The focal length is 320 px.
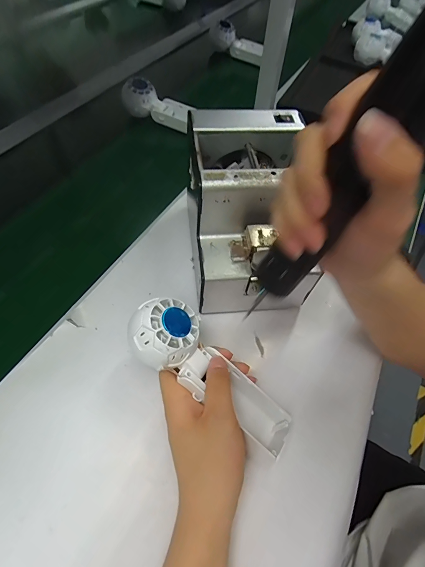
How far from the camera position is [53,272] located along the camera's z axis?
459 mm

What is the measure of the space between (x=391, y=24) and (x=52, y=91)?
52.63 inches

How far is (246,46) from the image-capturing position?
0.81 metres

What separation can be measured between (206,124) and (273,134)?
0.240ft

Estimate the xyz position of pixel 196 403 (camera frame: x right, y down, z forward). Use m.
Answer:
(-0.014, 0.098, 0.261)

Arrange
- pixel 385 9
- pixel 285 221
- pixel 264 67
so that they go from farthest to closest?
pixel 385 9
pixel 264 67
pixel 285 221

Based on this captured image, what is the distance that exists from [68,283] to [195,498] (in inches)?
13.78

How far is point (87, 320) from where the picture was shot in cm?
35.3

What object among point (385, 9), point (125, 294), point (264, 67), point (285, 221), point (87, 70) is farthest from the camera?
point (87, 70)

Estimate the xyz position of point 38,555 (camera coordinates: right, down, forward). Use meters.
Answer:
(-0.134, 0.210, 0.244)

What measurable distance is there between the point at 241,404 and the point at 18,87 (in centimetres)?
166.3

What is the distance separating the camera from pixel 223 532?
0.711 feet

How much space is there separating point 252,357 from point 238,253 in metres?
0.12

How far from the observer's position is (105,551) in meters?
0.26

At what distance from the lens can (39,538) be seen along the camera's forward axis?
0.25m

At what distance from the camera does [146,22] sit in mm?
1162

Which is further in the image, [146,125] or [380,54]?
[380,54]

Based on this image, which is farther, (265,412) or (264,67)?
(264,67)

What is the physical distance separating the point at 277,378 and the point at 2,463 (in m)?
0.27

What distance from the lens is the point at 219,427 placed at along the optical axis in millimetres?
238

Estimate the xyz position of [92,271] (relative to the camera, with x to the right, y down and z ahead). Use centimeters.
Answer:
(-18.2, -1.8, 48.1)

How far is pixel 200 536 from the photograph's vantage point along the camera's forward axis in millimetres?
210
